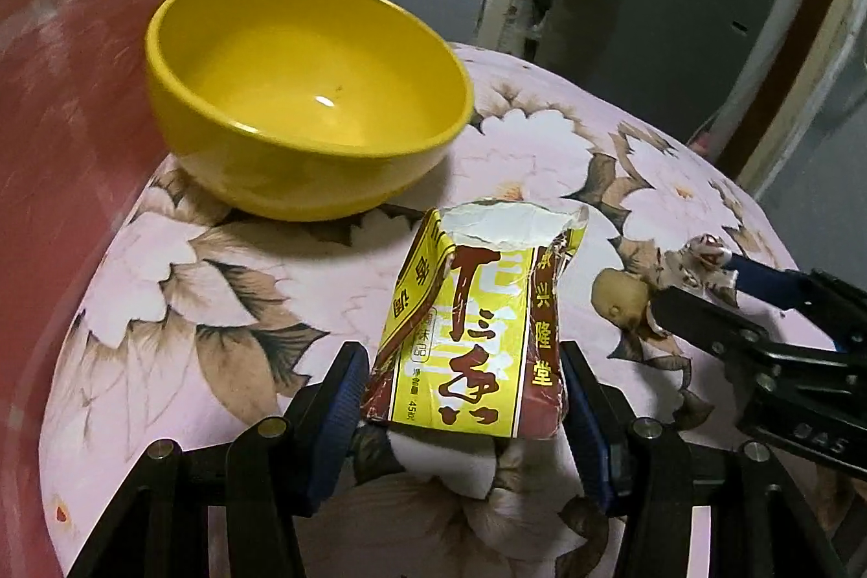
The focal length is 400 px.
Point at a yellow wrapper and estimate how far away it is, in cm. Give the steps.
Location: (469, 339)
Endpoints: (462, 431), (486, 201)
Span in the image = sqrt((486 - 462)^2 + (431 - 201)^2) = 231 px
Physical span: about 6.2 cm
Distance from the camera = focal length * physical span / span in the image = 400 * 6.2 / 231 = 10.7 cm
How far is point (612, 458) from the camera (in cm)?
6.8
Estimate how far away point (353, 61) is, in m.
0.197
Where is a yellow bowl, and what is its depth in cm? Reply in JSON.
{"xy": [300, 94], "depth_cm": 19.2}
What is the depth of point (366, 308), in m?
0.141
